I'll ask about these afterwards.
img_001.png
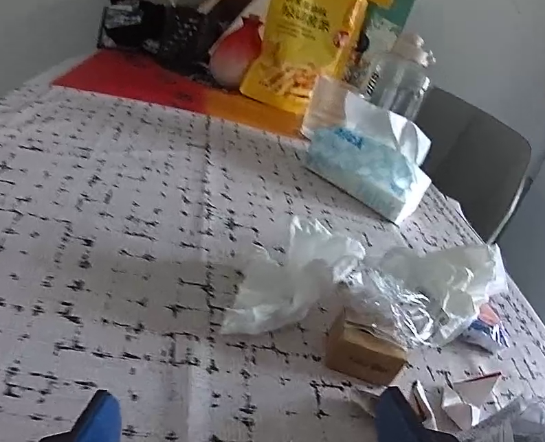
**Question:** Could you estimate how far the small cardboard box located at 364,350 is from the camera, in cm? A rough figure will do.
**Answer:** I'd estimate 24 centimetres.

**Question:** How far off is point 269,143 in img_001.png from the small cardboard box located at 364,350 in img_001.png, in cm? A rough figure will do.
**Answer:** About 38 centimetres apart.

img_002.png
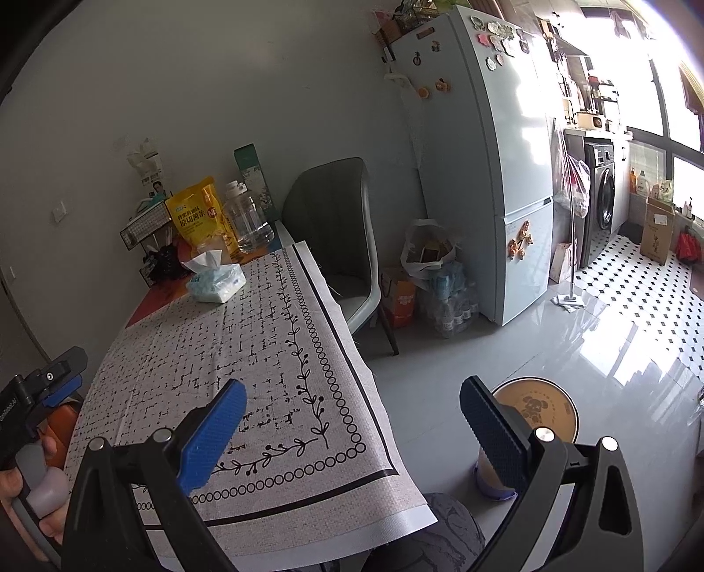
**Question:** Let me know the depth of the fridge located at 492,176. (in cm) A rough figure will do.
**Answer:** Its depth is about 84 centimetres.

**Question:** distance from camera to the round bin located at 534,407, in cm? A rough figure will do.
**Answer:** I'd say 56 centimetres.

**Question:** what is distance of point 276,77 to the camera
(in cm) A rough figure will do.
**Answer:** Somewhere near 84 centimetres.

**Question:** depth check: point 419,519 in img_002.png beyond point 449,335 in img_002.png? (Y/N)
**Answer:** N

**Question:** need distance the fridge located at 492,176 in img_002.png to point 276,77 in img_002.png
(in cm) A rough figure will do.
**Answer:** That's roughly 100 centimetres.

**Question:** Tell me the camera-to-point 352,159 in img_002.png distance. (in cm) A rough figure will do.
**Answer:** Maybe 91 centimetres.

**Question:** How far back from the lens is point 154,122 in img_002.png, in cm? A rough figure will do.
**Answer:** Around 74 centimetres.

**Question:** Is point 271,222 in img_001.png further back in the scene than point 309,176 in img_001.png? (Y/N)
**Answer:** N

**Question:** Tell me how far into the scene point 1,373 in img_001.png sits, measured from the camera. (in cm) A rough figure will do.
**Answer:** Around 16 centimetres.

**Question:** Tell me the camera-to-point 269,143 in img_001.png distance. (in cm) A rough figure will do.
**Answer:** Depth: 57 centimetres.

